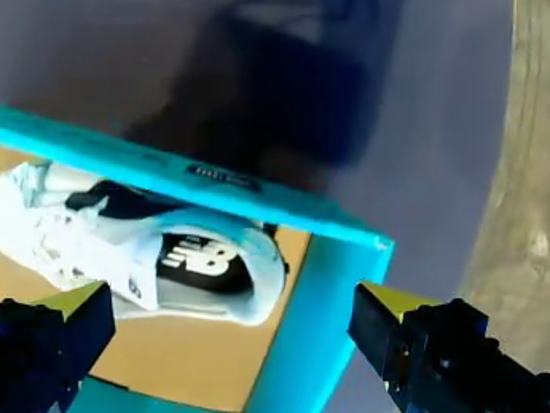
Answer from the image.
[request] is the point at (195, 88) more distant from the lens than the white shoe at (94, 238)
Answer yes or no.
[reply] yes
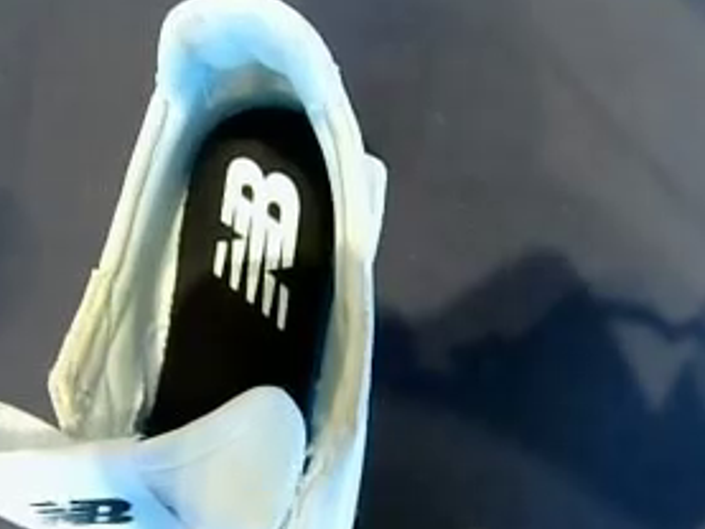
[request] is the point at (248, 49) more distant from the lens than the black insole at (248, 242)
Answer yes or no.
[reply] no
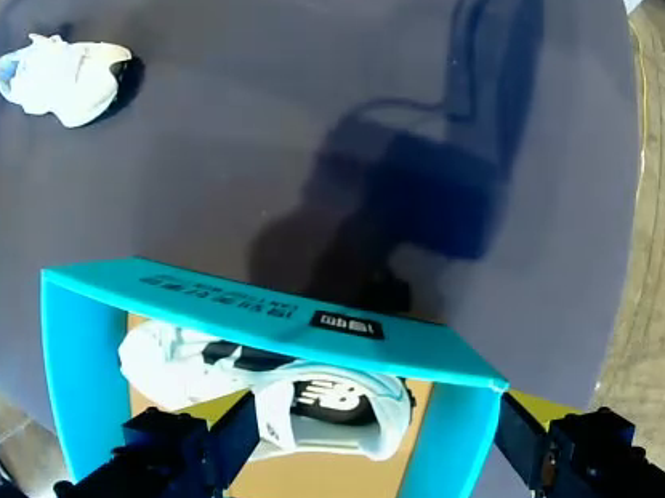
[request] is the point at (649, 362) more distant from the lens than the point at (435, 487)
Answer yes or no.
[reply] yes
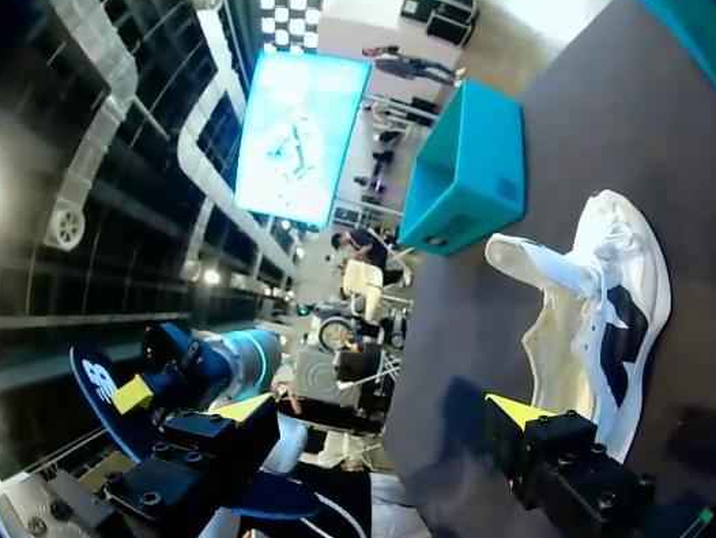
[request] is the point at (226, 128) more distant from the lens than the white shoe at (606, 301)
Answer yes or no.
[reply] yes
